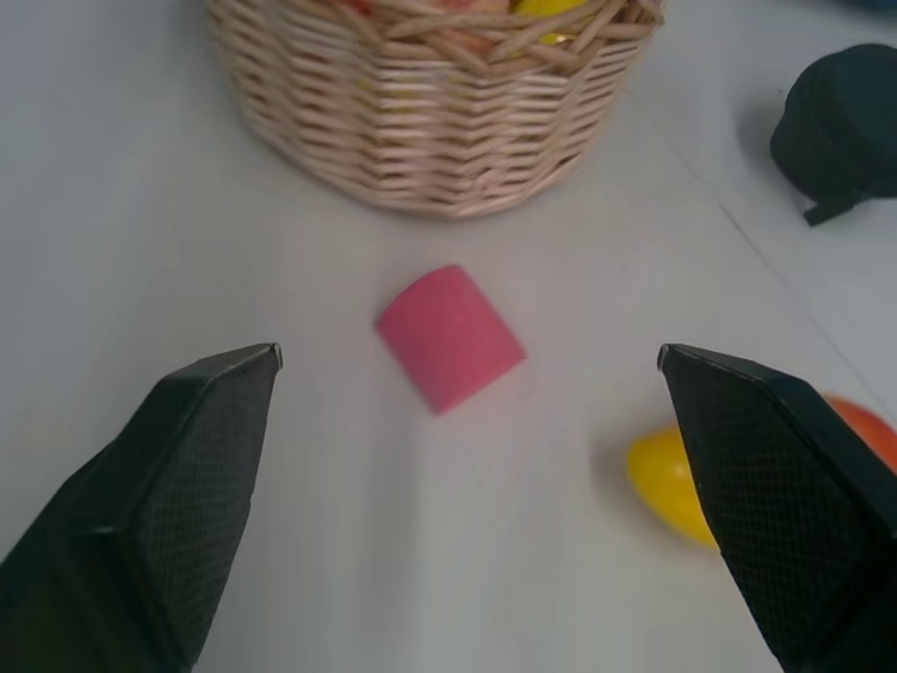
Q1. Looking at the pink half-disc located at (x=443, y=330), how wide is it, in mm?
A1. 46 millimeters

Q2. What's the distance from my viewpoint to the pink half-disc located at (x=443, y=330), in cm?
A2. 22.7 centimeters

